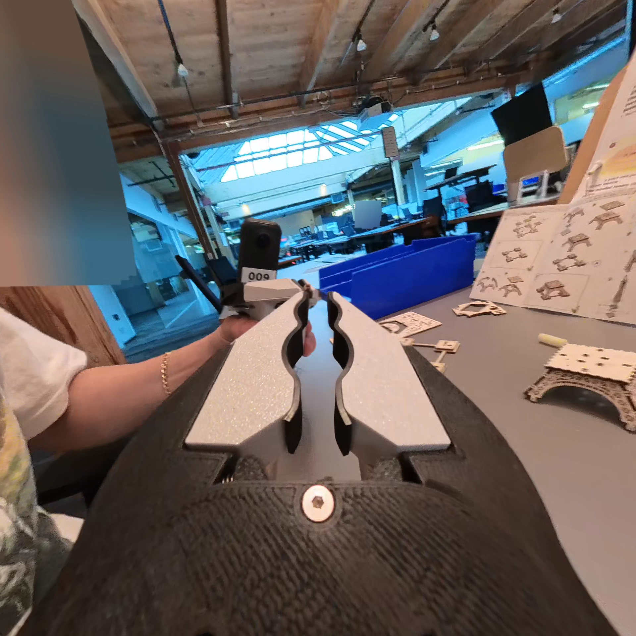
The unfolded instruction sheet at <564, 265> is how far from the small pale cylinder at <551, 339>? 14.1 cm
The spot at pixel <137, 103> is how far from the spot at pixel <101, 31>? 103.2 cm
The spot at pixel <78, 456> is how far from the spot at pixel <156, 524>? 48.3 cm
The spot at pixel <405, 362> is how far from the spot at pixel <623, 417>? 21.2 cm
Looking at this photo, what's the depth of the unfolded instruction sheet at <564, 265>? 36.1 cm
